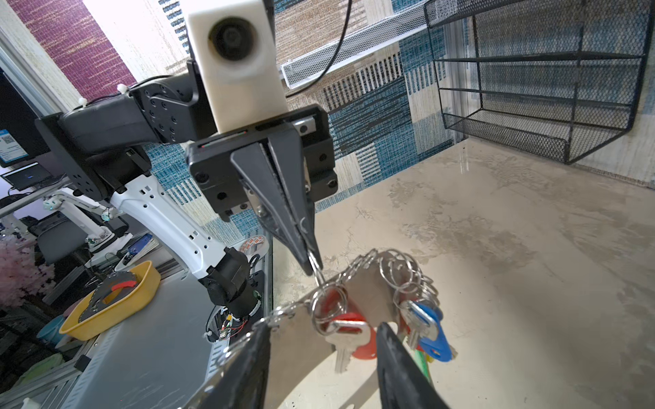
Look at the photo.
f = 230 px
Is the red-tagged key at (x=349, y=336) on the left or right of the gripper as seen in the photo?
Right

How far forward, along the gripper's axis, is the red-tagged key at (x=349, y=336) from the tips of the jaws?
12 millimeters

